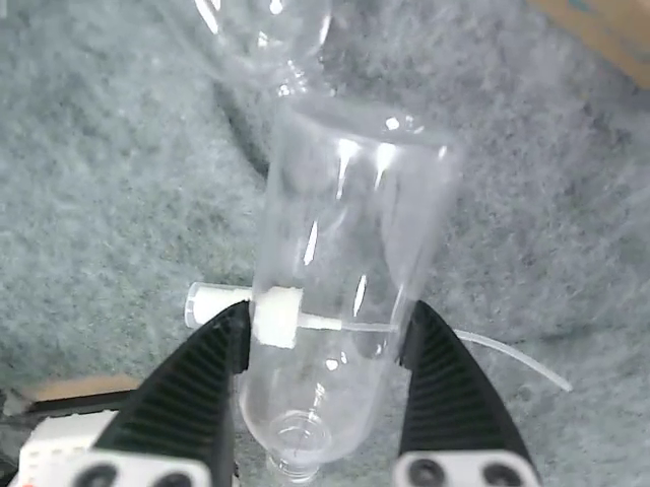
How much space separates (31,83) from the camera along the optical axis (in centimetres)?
15.3

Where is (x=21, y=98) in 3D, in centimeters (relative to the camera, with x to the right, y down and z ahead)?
(-10.6, -4.9, 15.5)

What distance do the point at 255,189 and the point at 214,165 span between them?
0.016m

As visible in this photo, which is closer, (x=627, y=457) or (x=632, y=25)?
(x=632, y=25)

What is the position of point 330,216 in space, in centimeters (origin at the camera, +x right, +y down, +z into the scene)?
(-0.1, -0.9, 14.9)

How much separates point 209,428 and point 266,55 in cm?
11.3

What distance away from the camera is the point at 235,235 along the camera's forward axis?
17.6 centimetres

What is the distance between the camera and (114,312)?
19.2 centimetres

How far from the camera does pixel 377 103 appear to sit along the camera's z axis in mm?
152

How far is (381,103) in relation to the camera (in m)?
0.153

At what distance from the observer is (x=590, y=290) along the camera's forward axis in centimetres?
18.7

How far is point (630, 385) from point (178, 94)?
8.89 inches

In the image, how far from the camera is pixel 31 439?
0.687 ft

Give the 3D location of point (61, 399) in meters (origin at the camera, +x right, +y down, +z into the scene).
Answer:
(-0.128, 0.073, 0.215)

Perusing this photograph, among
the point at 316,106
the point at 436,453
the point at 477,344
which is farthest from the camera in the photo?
the point at 477,344

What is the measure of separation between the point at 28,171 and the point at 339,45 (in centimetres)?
12.0

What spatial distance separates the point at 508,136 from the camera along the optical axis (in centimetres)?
16.0

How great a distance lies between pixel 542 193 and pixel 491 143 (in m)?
0.029

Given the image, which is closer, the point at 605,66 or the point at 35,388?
the point at 605,66

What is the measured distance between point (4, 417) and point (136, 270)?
0.112m

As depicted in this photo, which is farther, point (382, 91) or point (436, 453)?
point (382, 91)

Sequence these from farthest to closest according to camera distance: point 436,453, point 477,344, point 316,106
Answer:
1. point 477,344
2. point 316,106
3. point 436,453

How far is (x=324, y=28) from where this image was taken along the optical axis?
0.145 m
